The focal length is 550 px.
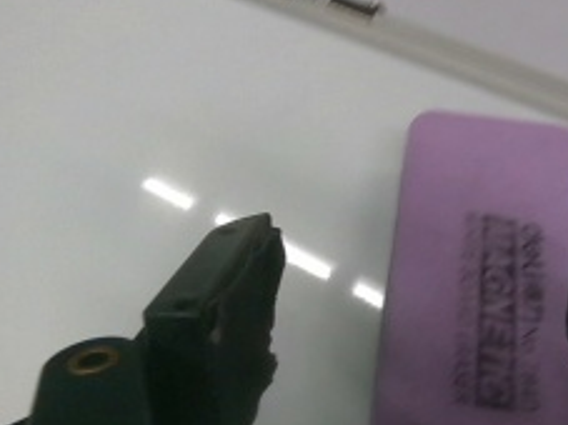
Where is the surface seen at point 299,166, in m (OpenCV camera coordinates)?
(0.005, -0.015, 0.174)

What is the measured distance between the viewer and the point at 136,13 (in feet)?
0.711

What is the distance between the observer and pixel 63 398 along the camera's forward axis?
0.066 meters

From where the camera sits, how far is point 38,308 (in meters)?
0.158

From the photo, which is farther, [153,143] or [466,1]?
[466,1]

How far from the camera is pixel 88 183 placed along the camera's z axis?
7.01 inches

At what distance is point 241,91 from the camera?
0.631 ft

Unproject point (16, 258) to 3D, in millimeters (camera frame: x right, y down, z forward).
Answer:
(-75, 13, 167)

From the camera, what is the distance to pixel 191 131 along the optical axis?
0.185 meters

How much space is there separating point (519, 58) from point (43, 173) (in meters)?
0.174

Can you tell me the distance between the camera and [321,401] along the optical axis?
0.137 m

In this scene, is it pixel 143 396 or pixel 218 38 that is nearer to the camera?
pixel 143 396

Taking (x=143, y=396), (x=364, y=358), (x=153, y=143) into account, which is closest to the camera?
(x=143, y=396)

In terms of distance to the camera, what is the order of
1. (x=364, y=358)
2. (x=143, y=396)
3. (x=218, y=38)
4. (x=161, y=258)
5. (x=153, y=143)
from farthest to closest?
(x=218, y=38)
(x=153, y=143)
(x=161, y=258)
(x=364, y=358)
(x=143, y=396)

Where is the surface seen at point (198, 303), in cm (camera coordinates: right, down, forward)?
(-1.1, 1.2, 7.4)

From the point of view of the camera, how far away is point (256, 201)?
169 mm

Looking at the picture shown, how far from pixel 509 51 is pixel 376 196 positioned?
9.3 cm

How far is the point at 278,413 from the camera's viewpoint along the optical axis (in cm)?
13.6

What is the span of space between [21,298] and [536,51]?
0.198 metres

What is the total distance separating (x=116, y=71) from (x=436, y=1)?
0.426ft

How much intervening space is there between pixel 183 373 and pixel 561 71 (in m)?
0.190

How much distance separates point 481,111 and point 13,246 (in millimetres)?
151

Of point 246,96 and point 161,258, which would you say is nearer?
point 161,258
